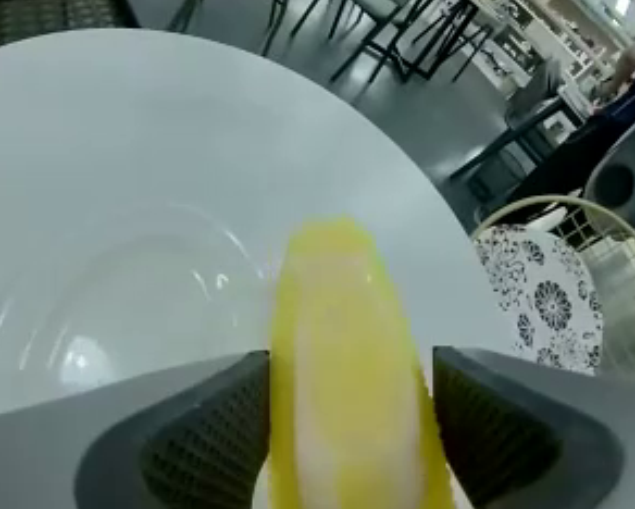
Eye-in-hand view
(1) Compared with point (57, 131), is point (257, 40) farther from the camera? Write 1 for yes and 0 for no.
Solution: 1
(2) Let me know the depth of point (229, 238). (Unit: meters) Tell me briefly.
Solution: 0.21 m.
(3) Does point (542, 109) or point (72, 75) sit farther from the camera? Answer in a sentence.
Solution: That's point (542, 109).
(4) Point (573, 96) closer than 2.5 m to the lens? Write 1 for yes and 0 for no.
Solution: 1
